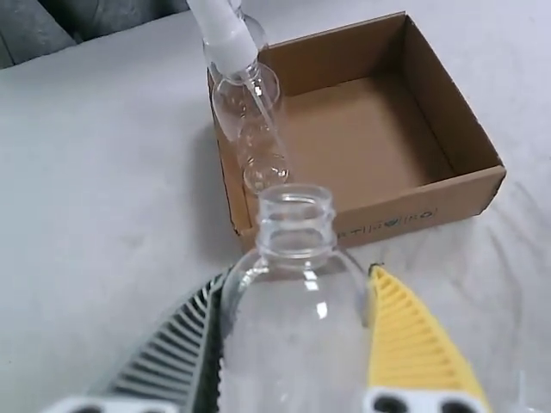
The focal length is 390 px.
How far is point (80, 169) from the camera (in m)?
0.32
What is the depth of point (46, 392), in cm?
23.3
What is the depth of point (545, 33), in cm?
33.2
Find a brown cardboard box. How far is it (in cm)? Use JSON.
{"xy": [383, 131], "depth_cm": 29.9}
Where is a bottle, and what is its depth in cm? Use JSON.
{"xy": [247, 98], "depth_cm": 21.6}
